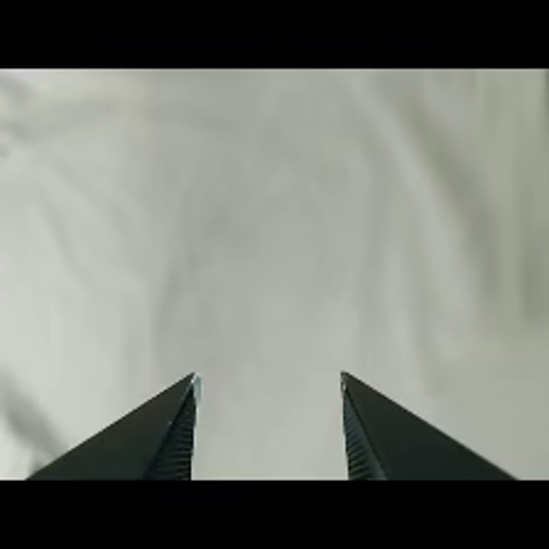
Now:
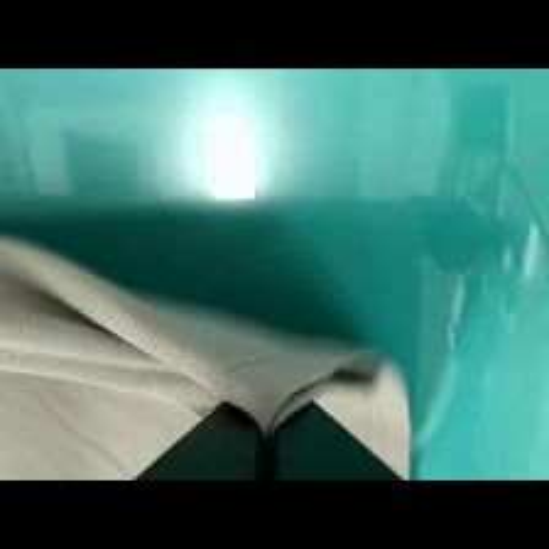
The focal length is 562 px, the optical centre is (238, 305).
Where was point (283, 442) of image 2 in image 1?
on the gripper
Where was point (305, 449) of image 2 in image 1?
on the gripper
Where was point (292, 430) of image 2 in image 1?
on the gripper
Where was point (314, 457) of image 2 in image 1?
on the gripper
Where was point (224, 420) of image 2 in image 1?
on the gripper
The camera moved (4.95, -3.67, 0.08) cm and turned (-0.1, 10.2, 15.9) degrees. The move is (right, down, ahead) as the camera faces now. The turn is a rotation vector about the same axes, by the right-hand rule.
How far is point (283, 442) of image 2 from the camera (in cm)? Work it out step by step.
Match in image 1: it moves with the camera, so can't triangulate
Depth ≈ 12.5 cm
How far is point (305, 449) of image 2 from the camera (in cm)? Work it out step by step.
Match in image 1: it moves with the camera, so can't triangulate
Depth ≈ 12.0 cm
